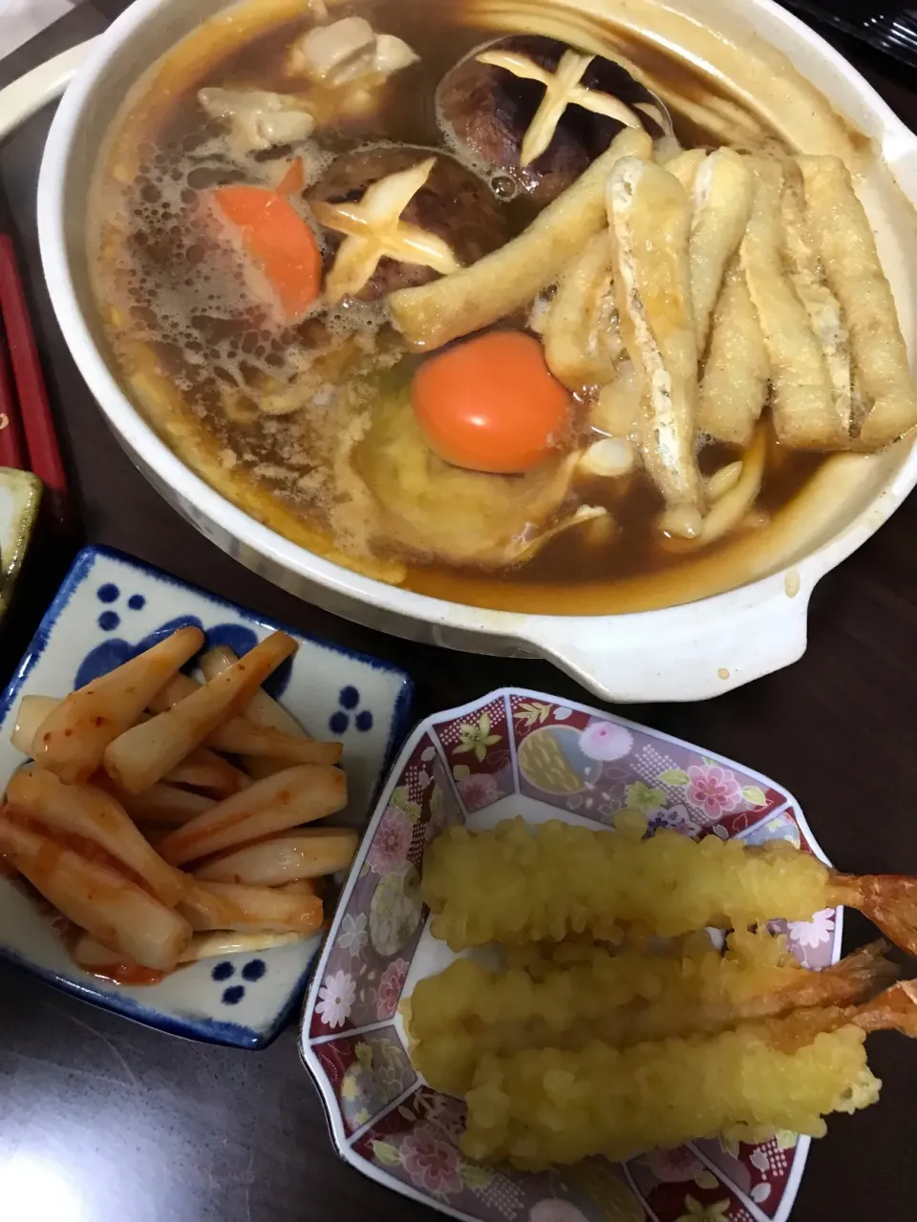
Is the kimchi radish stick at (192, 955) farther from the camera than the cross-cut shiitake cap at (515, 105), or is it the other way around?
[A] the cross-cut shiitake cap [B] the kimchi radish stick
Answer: [A]
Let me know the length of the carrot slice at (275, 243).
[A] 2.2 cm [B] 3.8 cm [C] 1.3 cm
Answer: [B]
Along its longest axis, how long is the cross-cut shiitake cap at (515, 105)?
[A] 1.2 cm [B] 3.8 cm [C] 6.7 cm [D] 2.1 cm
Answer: [C]
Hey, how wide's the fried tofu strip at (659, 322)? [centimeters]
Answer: 1.7 cm
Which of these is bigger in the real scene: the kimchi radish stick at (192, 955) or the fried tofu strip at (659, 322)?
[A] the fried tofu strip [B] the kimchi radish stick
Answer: [A]
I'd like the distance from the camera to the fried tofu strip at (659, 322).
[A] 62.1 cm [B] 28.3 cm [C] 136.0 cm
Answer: [B]
